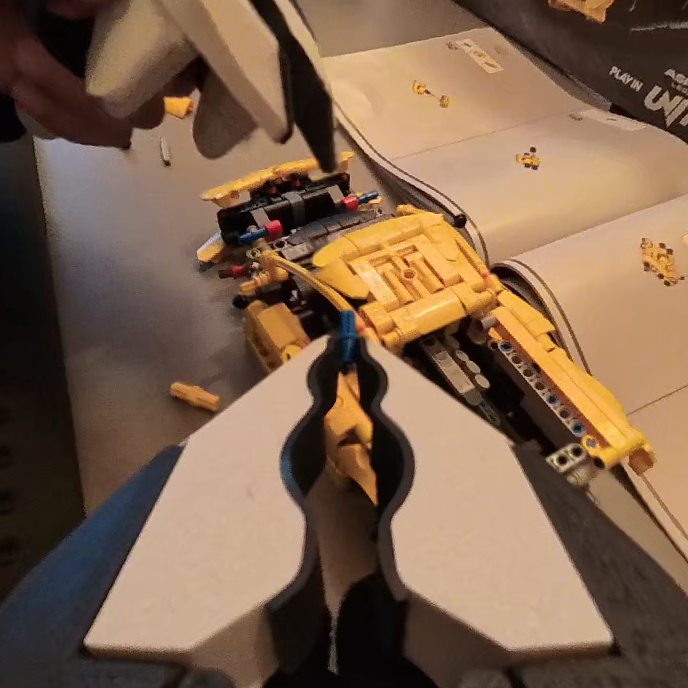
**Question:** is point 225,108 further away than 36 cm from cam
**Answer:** No

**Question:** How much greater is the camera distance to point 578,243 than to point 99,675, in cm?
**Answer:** ~24.3 cm

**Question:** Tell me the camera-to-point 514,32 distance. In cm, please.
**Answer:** ~50.3 cm

